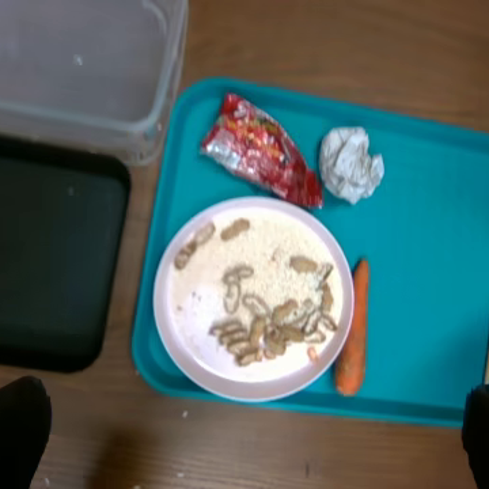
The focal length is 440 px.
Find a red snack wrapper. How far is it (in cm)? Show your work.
Pixel: (249, 144)
Edge pixels: (216, 121), (321, 191)
Span in the image = √((321 - 216)² + (191 - 121)²) = 126 px
Actual span ≈ 11.8 cm
Depth = focal length · actual span / span in the image = 440 · 11.8 / 126 = 41.2 cm
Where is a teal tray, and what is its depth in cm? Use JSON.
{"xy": [427, 226], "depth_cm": 46.2}
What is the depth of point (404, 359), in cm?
44.3
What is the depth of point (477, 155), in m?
0.479
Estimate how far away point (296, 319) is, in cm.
42.0
